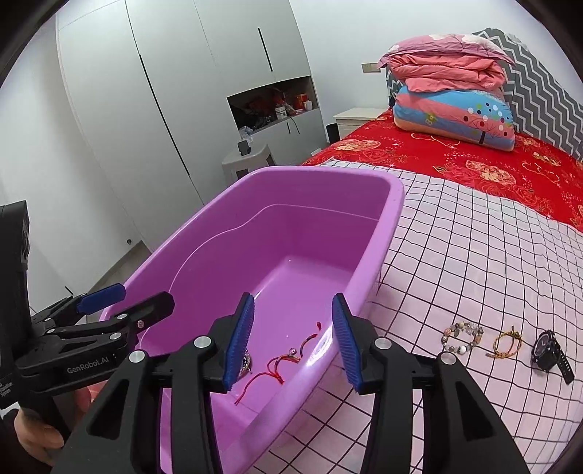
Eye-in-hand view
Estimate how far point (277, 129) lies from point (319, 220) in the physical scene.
69.5 inches
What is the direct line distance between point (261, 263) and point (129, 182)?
50.7 inches
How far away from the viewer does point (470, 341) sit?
9.3 inches
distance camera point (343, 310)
4.3 inches
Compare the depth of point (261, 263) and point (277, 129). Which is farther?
point (277, 129)
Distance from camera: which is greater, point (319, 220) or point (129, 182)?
point (129, 182)
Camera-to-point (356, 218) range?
12.2 inches
